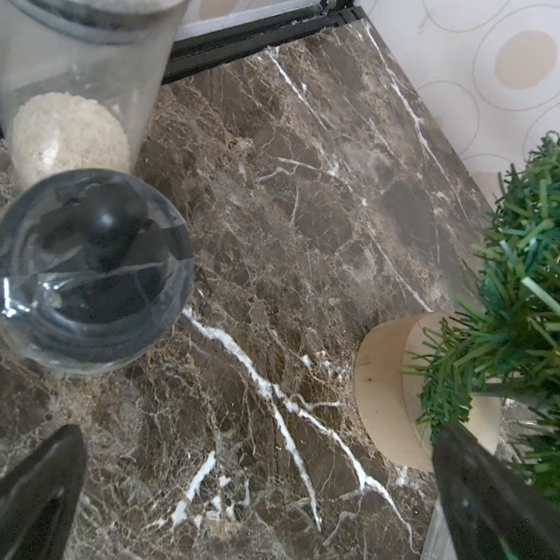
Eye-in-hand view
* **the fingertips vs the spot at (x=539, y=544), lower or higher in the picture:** Higher.
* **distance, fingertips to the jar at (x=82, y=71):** 0.122 metres.
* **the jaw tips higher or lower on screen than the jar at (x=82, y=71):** Lower.
